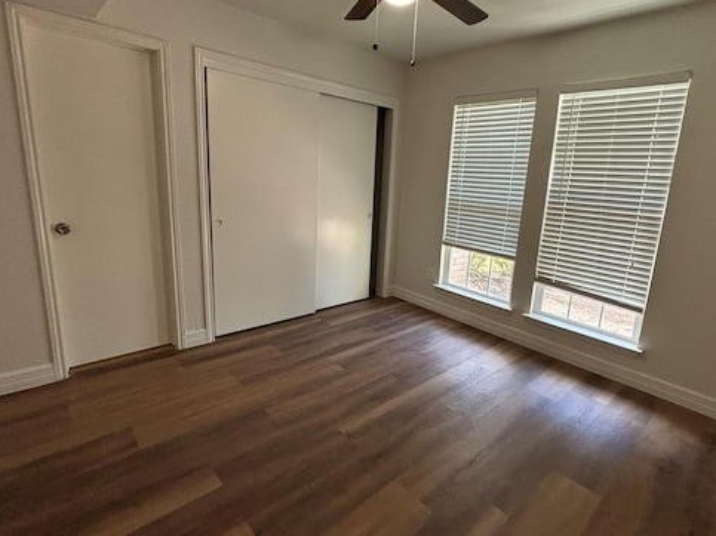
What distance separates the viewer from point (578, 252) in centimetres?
267

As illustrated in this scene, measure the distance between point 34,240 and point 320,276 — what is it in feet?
6.82

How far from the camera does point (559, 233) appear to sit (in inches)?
109

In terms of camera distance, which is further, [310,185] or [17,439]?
[310,185]

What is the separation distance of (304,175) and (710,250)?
9.73 ft

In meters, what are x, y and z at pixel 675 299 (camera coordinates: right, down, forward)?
(2.06, 0.21, 2.24)

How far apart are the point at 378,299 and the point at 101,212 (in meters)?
2.58

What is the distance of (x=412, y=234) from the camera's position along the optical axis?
157 inches

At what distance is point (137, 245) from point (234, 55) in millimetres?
1516

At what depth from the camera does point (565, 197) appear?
8.85 feet

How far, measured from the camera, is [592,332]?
273cm

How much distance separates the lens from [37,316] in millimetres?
2468

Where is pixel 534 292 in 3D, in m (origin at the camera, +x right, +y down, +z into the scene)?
(1.49, 0.20, 3.02)

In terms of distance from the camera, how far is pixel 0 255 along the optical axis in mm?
2301

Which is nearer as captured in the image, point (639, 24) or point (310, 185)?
point (639, 24)

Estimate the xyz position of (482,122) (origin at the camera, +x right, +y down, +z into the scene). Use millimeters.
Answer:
(1115, -1299, 3177)

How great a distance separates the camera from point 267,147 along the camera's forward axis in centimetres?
308

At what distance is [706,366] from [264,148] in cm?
344

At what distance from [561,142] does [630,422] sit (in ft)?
6.45

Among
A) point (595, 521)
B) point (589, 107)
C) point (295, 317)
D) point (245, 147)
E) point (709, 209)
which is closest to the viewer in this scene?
point (595, 521)

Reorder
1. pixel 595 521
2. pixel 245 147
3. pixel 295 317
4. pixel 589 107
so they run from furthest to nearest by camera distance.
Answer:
pixel 295 317 > pixel 245 147 > pixel 589 107 > pixel 595 521

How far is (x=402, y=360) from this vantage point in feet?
9.37

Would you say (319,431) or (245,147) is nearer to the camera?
(319,431)
